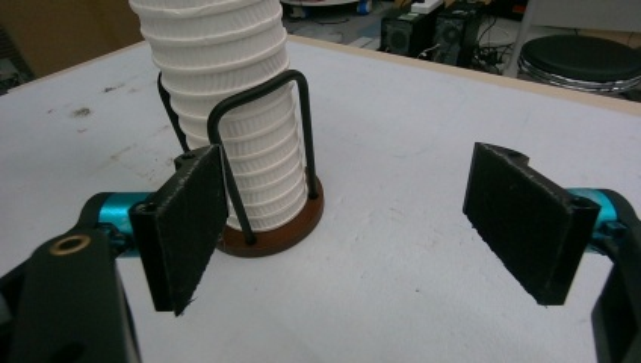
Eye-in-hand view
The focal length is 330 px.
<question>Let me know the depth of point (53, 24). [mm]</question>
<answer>roughly 1542 mm</answer>
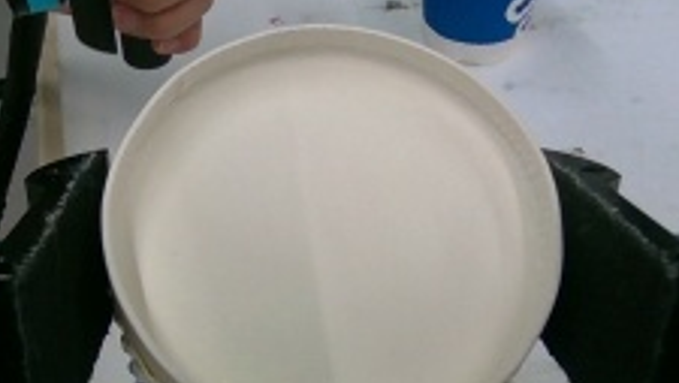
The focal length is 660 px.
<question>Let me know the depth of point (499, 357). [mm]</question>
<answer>roughly 84 mm</answer>
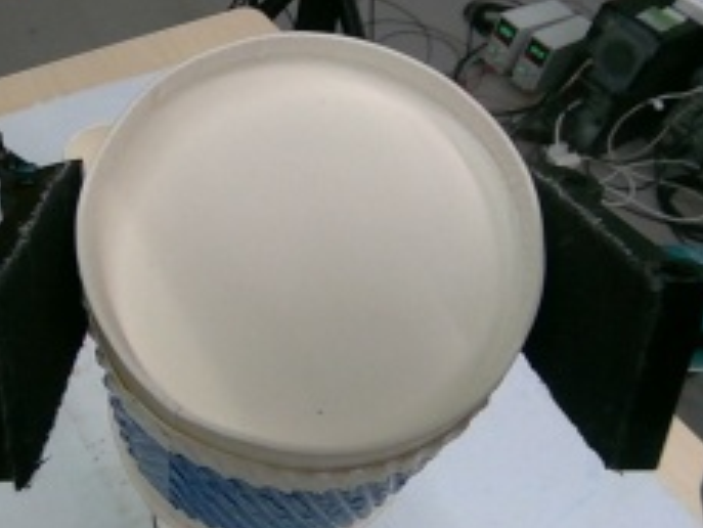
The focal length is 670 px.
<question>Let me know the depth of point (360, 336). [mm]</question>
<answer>roughly 85 mm</answer>
